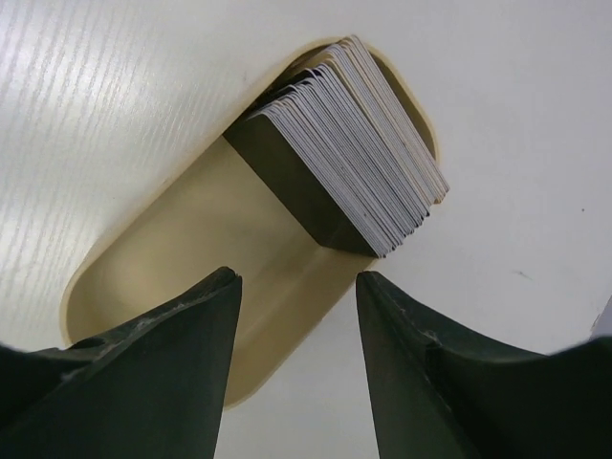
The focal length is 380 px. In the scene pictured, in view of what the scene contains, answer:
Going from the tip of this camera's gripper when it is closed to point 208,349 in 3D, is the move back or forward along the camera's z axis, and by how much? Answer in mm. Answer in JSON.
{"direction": "back", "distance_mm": 49}

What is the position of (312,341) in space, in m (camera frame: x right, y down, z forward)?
(0.006, 0.074, 0.242)

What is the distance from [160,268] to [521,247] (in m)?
0.26

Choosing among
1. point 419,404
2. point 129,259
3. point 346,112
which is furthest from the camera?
point 129,259

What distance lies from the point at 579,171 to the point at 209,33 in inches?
11.35

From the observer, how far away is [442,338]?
0.244 feet

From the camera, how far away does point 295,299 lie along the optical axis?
212 mm

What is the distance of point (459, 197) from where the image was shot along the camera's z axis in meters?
0.25

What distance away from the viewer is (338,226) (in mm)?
170

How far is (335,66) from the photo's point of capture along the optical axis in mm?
138

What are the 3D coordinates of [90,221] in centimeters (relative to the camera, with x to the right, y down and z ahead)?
(-10.3, -0.3, 17.9)

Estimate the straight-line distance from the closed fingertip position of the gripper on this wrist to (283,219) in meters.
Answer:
0.06

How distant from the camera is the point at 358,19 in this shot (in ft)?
0.66

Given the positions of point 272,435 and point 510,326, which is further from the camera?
point 510,326

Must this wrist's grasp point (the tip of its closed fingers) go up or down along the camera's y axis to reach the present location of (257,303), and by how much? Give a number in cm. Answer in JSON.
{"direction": "down", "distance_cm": 2.5}

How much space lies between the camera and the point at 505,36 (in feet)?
0.77

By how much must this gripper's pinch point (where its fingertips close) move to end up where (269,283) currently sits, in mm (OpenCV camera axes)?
(-17, 14, 65)

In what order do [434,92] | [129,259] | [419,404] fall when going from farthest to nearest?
1. [434,92]
2. [129,259]
3. [419,404]

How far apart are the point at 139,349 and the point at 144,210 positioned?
13.1 centimetres

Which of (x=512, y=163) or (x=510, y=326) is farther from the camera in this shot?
(x=510, y=326)

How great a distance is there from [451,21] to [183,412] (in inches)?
9.50

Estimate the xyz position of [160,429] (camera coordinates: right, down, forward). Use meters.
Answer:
(-0.027, 0.038, 0.070)

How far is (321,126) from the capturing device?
14.0 centimetres

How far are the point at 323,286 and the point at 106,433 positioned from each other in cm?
15.6

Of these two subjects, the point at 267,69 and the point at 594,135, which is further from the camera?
the point at 594,135

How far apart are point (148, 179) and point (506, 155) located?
0.23m

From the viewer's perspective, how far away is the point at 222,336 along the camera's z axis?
116 millimetres
